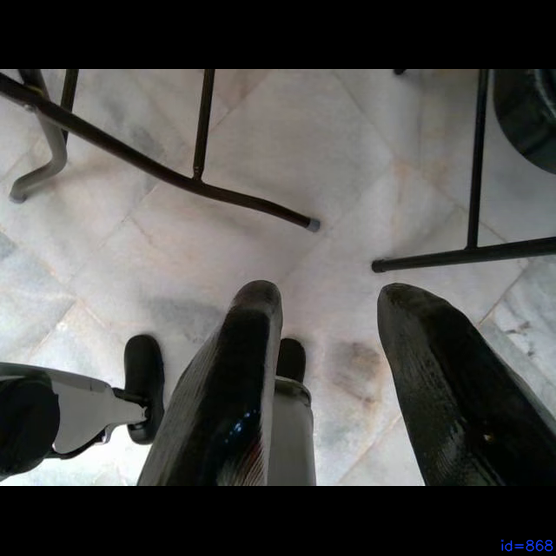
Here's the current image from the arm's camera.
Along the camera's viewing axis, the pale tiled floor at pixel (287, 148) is 70.3 centimetres out.
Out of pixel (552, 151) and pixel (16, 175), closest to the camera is pixel (552, 151).
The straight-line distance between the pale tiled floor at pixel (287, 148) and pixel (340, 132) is 11.2 centimetres.
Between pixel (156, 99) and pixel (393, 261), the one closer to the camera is pixel (393, 261).
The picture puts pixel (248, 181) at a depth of 69.8 centimetres.
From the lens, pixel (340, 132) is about 70.2 centimetres away.
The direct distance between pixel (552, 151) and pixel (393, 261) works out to 35.7 centimetres.
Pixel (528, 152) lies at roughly 27.1 centimetres from the camera.
